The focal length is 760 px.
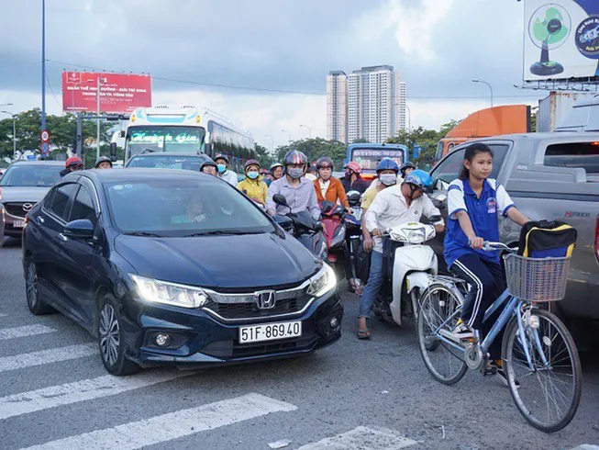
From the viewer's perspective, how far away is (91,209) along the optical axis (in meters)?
6.69

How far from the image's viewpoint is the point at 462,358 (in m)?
5.37

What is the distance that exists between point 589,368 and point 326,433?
2773mm

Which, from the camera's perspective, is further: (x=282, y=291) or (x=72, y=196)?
(x=72, y=196)

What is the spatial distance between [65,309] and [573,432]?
14.9 ft

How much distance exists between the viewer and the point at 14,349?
6766mm

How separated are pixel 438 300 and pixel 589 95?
83.8 feet

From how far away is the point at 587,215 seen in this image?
5.50 m

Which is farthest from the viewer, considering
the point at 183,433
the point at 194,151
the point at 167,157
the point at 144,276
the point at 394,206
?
the point at 194,151

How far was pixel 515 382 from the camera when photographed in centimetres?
484

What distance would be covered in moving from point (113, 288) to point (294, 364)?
160cm

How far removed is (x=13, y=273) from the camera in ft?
37.2

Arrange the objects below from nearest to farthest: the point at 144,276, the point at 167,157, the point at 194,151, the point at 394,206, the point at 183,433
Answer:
the point at 183,433, the point at 144,276, the point at 394,206, the point at 167,157, the point at 194,151

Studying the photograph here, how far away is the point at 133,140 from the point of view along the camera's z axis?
2136 centimetres

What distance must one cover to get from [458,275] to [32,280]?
4807mm

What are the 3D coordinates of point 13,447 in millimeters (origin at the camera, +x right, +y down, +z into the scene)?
(-1668, 1297, 4418)

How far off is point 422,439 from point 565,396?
0.88 m

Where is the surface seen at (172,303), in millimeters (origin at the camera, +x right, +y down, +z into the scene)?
(-900, 557, 5387)

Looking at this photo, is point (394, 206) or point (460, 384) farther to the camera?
point (394, 206)

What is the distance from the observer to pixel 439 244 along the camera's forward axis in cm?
840

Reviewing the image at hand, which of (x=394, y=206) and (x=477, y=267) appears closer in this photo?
(x=477, y=267)

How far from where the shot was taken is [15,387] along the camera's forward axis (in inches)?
222

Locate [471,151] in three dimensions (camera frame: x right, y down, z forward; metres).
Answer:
(1.22, -0.52, 5.38)
